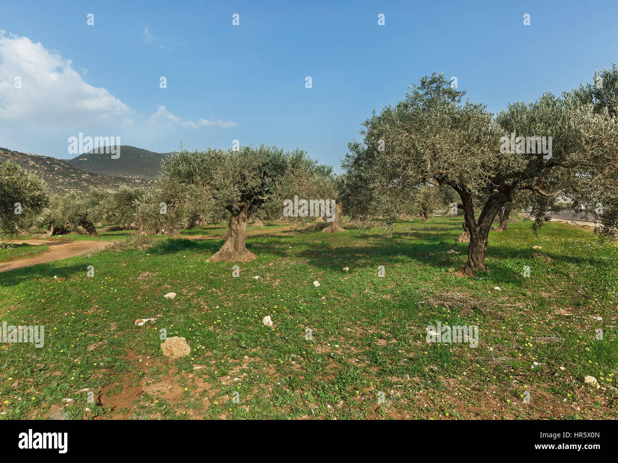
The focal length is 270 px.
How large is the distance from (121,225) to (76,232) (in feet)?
29.7

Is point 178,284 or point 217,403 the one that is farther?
point 178,284

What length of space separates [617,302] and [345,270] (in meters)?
12.2

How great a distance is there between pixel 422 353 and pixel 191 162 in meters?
18.9

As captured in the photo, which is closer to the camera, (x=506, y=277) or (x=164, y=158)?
(x=506, y=277)

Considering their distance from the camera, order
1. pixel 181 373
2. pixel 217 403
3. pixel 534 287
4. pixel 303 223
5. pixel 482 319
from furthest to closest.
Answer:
pixel 303 223 > pixel 534 287 > pixel 482 319 > pixel 181 373 > pixel 217 403

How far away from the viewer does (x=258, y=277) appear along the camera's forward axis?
55.0 ft

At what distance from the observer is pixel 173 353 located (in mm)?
8332

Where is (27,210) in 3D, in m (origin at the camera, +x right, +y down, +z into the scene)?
(-18.89, -1.42, 18.43)

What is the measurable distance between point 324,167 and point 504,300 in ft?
149

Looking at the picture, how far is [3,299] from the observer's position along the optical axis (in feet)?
43.8

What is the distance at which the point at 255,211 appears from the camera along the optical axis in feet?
73.4

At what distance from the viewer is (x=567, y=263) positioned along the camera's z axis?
16.3 metres

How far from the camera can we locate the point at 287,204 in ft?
67.3

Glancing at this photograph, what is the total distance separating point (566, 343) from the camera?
8402mm

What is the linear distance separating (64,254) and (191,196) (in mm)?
18825

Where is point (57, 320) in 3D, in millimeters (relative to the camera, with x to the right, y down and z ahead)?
(-9894, 3500, 10828)

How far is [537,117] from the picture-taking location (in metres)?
13.6

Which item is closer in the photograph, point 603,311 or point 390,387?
point 390,387

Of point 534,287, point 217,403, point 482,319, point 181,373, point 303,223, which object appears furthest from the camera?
point 303,223

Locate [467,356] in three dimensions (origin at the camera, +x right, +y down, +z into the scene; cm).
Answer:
(462, 365, 801)

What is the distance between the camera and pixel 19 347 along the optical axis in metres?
8.75
